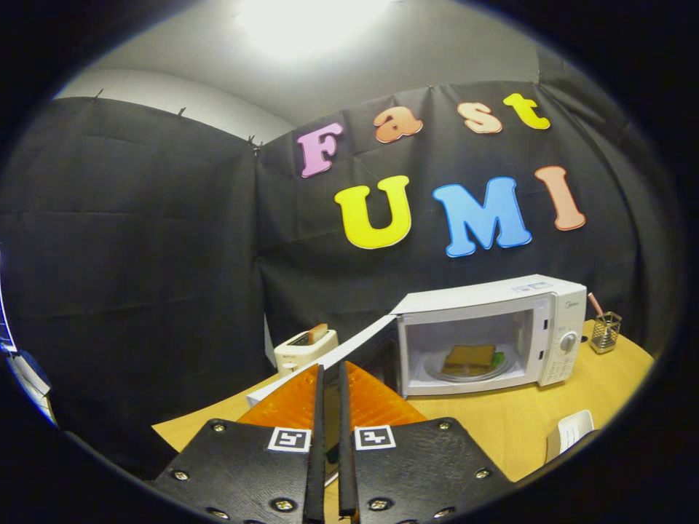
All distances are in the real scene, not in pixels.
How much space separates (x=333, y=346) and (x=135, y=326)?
2.221ft

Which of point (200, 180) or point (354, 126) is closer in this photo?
point (200, 180)

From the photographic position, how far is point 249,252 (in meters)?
1.057

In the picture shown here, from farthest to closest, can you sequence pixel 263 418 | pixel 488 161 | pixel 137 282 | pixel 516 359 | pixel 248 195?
pixel 248 195 → pixel 488 161 → pixel 137 282 → pixel 516 359 → pixel 263 418

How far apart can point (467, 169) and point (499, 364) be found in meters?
0.774

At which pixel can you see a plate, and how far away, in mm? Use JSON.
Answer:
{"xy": [488, 372], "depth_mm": 416}

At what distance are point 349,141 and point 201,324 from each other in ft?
3.690

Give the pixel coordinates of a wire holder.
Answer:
[605, 332]

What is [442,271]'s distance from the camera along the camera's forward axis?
0.816 m

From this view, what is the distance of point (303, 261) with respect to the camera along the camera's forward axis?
1046 mm

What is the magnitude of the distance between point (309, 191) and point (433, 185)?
0.557 meters

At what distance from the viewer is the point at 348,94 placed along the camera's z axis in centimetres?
179.2

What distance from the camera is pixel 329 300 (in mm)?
987

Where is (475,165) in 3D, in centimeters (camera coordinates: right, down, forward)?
(49.4, -43.2, 76.5)

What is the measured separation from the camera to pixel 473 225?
77.2 centimetres

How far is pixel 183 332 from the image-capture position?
27.32 inches

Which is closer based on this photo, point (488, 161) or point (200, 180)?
point (488, 161)

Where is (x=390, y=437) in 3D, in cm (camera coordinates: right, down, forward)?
(1.6, 7.1, 6.1)

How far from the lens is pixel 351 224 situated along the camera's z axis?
0.968 m

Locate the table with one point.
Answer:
[501, 423]

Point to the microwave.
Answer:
[493,331]

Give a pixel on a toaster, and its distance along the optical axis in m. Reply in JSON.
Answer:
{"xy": [305, 347], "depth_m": 0.534}

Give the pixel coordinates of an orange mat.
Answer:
[370, 399]
